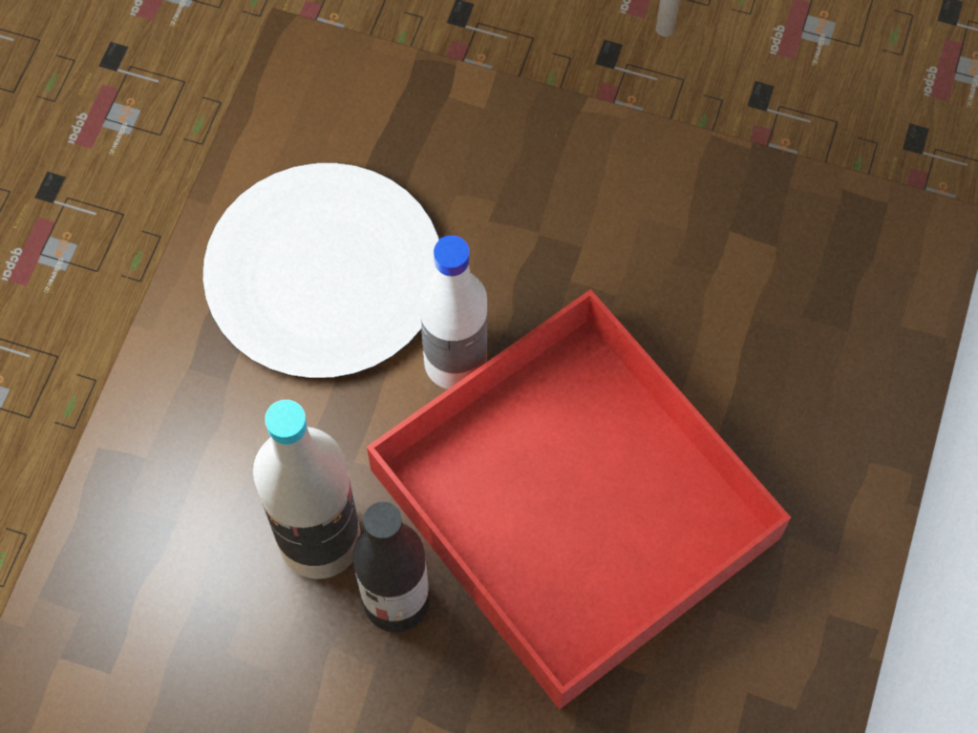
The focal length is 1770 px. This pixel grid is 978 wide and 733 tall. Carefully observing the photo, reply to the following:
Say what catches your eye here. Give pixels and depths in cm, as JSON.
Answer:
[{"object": "plate", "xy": [320, 269], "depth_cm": 172.5}]

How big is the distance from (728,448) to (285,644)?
0.435 meters

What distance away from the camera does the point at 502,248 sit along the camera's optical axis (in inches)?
68.43

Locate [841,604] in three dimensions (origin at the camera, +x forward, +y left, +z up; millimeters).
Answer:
(1596, -319, -215)

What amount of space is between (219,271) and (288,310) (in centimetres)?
7.7

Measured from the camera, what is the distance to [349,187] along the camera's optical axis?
5.732 ft

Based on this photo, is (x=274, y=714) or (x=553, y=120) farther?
(x=553, y=120)

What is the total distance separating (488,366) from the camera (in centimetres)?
162.2

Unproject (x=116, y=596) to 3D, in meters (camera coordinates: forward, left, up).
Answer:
(1.599, 0.337, -0.209)

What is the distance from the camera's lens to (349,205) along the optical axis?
1.747 m

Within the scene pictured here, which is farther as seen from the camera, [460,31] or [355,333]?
[460,31]

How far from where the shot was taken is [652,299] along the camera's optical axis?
5.632 feet

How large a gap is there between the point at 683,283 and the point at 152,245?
3.355ft

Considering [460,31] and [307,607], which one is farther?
[460,31]

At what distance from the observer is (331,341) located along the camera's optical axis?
1.693 meters

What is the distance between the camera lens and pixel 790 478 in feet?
5.393

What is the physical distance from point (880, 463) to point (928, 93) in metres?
1.102

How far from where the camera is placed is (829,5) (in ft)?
8.712
